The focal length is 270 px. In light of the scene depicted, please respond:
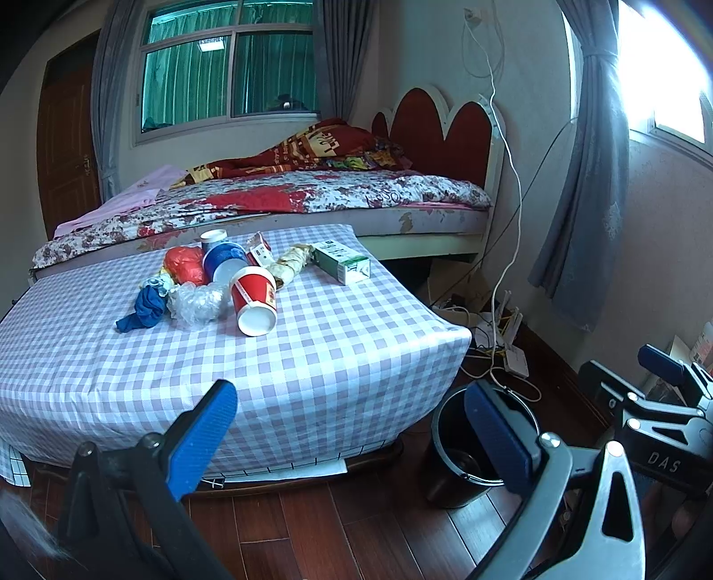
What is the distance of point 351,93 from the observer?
1.744 metres

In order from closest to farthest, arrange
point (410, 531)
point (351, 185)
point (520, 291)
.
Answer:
1. point (410, 531)
2. point (351, 185)
3. point (520, 291)

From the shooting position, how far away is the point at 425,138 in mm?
1332

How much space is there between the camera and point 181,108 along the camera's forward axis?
4.820ft

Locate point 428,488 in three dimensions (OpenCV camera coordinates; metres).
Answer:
(0.179, 0.412, 0.496)

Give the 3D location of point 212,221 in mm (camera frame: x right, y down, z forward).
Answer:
(-405, -248, 715)

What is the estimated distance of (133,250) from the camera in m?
0.648

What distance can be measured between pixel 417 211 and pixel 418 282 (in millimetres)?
411

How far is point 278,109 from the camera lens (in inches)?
71.57

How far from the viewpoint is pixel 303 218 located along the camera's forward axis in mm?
798

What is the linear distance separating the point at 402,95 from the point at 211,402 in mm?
2121

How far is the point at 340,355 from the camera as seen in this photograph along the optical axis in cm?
32.5

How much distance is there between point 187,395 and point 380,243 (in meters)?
0.815

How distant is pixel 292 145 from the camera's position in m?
1.643

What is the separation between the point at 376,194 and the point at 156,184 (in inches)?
55.99

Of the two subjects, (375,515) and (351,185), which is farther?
(351,185)

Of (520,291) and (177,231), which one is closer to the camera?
(177,231)

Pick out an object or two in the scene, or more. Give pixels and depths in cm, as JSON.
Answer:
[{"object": "knotted blue bag", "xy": [145, 309], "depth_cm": 32.5}, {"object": "low table", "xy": [312, 357], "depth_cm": 31.9}, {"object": "small white cup", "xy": [214, 236], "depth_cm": 45.8}, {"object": "crumpled beige wrapper", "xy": [292, 263], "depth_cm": 47.1}, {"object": "red paper cup", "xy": [254, 299], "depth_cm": 33.3}, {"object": "crumpled red bag", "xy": [185, 263], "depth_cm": 41.6}]
